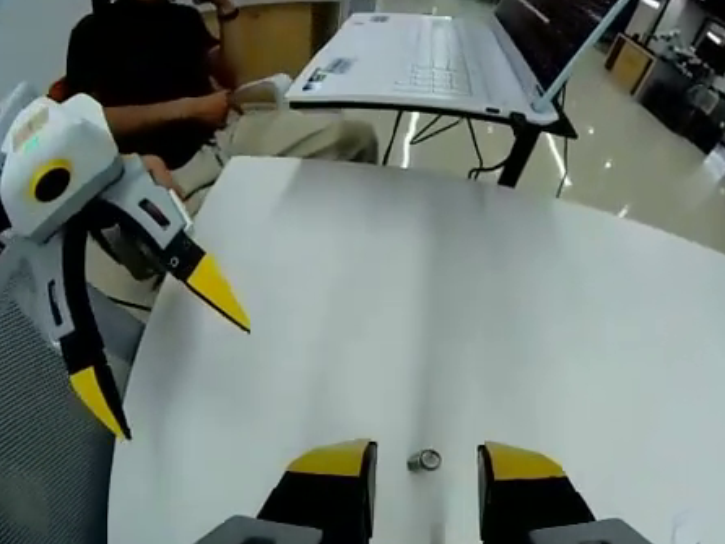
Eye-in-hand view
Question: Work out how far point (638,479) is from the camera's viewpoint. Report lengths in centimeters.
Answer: 21.1 centimeters

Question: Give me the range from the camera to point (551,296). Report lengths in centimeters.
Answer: 33.6 centimeters

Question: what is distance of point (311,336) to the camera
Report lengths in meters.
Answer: 0.303 meters

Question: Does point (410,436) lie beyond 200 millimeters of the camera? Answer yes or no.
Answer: Yes

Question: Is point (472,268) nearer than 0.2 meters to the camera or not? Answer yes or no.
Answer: No

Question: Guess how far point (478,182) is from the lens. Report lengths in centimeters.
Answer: 43.6 centimeters

